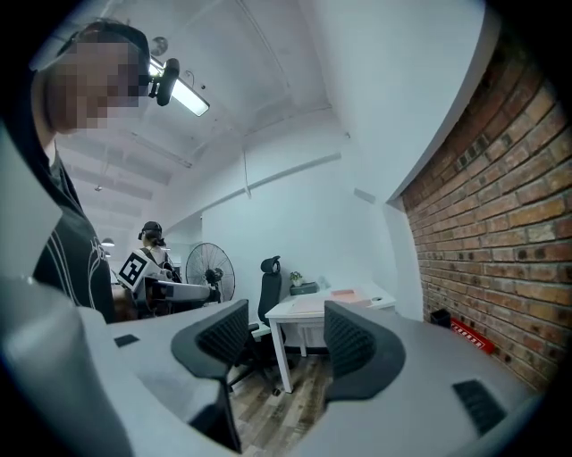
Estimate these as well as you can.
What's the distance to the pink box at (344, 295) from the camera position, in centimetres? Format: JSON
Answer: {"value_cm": 84.4}
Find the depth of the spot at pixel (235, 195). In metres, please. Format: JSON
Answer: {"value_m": 1.818}
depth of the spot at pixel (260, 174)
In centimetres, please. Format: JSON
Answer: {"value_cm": 165.2}
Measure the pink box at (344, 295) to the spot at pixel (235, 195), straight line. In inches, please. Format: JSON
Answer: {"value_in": 69.7}
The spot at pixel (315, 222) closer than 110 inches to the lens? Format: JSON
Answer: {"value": true}
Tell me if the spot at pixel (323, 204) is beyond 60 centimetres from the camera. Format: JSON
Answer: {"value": true}
